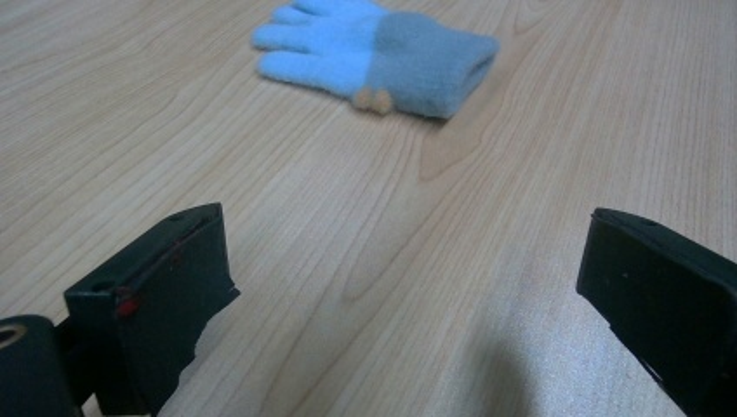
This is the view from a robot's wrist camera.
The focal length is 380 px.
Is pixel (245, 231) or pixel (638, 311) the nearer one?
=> Pixel (638, 311)
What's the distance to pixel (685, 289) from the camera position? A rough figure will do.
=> Around 63 mm
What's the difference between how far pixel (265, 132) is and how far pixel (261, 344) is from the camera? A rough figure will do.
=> Around 55 mm
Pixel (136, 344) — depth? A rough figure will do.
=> Around 62 mm
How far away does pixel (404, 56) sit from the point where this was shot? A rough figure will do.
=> Around 174 mm
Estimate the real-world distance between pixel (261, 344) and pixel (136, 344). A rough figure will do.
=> Around 54 mm
